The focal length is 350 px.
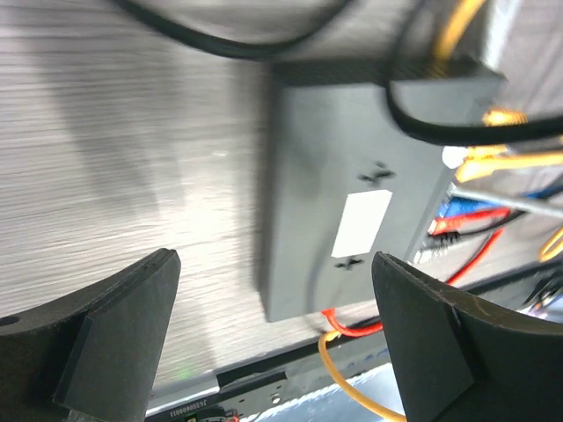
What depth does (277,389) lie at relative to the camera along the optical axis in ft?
1.241

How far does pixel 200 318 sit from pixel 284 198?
12.8cm

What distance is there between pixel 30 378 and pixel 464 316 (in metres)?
0.087

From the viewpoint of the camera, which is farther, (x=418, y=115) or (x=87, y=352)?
(x=418, y=115)

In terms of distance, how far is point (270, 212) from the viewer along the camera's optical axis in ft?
0.548

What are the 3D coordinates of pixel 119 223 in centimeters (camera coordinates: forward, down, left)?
(16.0, 0.5, 7.6)

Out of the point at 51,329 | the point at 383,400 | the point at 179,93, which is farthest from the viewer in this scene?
the point at 383,400

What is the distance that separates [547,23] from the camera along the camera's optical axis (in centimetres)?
17.8

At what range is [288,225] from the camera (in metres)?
0.168

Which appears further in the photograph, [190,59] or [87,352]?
[190,59]

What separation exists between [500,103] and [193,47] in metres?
0.183

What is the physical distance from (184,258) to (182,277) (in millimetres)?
16

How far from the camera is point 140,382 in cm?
10.8

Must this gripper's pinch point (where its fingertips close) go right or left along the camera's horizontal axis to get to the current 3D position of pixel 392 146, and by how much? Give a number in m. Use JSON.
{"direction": "right", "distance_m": 0.052}

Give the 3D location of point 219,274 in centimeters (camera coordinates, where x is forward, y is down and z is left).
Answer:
(21.2, 3.8, 3.9)

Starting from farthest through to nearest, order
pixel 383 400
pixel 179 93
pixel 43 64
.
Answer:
pixel 383 400
pixel 179 93
pixel 43 64

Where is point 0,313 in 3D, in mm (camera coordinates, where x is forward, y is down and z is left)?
(169, 50, 139)

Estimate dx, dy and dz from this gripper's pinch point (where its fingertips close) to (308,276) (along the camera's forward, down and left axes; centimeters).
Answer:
(5.2, 1.9, -1.9)

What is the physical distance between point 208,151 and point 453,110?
10.9cm

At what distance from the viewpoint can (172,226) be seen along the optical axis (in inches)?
6.83

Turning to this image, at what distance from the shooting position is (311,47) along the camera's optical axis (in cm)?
13.9

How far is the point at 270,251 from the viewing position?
0.595ft

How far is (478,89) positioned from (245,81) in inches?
3.88

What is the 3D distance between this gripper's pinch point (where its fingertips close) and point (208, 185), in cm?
4.8

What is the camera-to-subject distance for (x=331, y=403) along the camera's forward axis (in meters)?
0.498

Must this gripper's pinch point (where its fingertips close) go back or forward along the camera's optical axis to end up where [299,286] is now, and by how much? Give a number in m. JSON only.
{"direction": "forward", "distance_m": 0.056}
